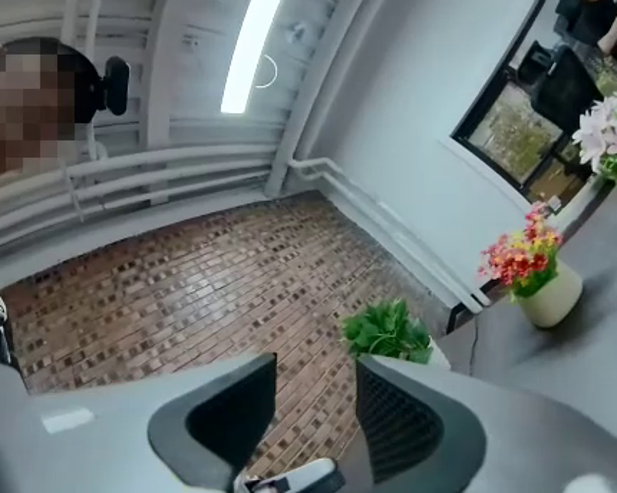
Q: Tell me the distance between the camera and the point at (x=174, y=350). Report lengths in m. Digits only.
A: 1.03
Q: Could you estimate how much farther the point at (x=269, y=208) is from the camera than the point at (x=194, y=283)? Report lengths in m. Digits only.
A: 0.88
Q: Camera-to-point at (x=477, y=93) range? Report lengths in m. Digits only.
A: 1.41
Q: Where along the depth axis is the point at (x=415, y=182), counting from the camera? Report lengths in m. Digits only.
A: 2.03
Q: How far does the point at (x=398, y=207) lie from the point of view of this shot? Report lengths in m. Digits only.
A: 2.22
